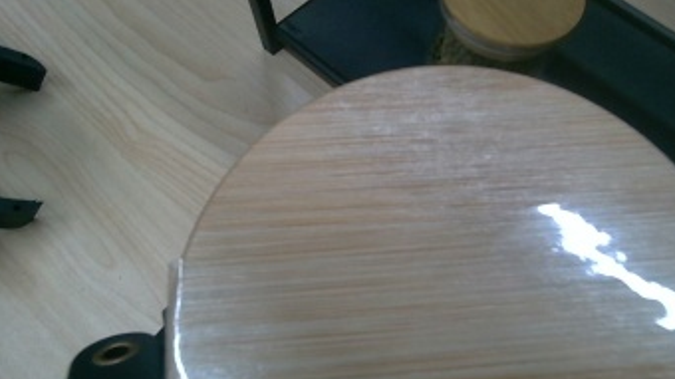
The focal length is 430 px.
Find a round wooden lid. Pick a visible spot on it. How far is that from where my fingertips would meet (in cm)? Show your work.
Where the fingertips would meet: pixel (420, 247), depth: about 11.2 cm
Round wooden lid: pixel (509, 30), depth: about 18.8 cm
Ahead = object depth - fingertip depth = 18.8 - 11.2 = 7.6 cm
Right of the fingertips: about 4.5 cm
Down from the fingertips: about -9.0 cm
Total distance = sqrt(ahead^2 + right^2 + down^2) = sqrt(7.6^2 + 4.5^2 + (-9.0)^2) = 12.6 cm
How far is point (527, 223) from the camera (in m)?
0.07
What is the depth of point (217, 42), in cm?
31.6
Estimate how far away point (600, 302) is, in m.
0.06
